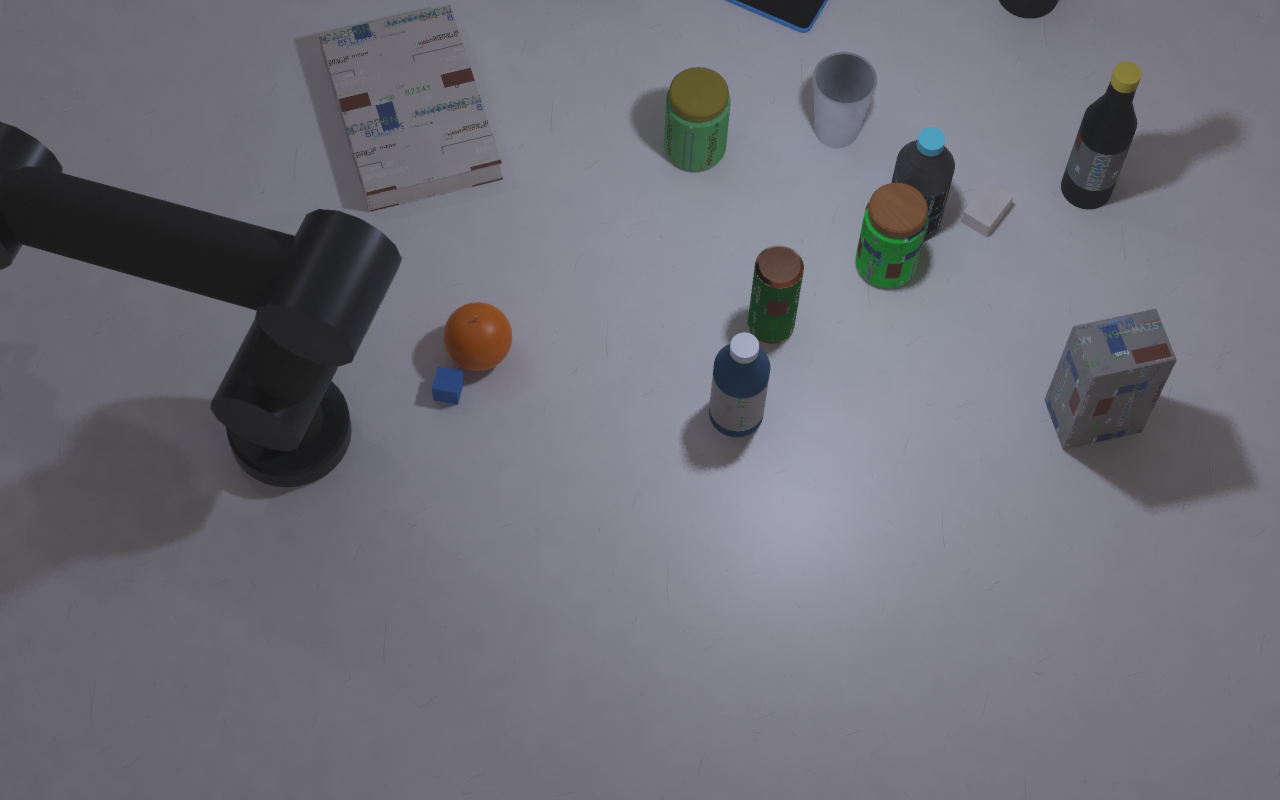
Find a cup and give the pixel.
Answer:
(841, 97)

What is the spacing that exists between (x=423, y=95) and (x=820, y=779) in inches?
36.38

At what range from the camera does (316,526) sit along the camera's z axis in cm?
246.1

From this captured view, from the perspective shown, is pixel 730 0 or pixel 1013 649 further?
pixel 730 0

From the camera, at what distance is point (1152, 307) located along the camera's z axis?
2605 mm

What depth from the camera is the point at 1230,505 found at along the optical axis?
2.494 meters

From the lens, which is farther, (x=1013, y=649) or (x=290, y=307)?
(x=1013, y=649)

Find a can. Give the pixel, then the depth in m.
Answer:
(775, 294), 2.470 m

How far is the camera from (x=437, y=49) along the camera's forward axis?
270.4 centimetres

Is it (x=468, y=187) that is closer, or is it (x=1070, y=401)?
(x=1070, y=401)

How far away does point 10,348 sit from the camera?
2552 millimetres

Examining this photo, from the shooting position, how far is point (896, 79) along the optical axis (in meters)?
2.741

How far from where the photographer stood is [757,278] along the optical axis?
97.16 inches

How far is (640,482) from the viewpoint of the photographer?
8.177 ft

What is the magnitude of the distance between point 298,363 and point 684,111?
584mm

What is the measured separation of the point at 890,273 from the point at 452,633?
638mm

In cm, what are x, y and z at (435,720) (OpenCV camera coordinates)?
(-21.1, 33.1, 236.4)

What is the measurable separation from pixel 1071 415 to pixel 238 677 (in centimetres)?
92.6

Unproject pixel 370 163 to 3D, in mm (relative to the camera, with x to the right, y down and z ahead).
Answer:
(-309, -272, 2630)
